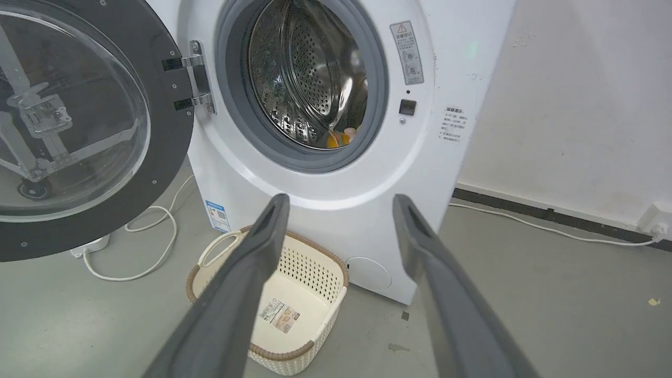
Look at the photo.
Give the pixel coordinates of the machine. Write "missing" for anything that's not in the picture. 336,184
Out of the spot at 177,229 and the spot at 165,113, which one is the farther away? the spot at 177,229
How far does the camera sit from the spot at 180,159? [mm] 529 millimeters
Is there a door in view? yes
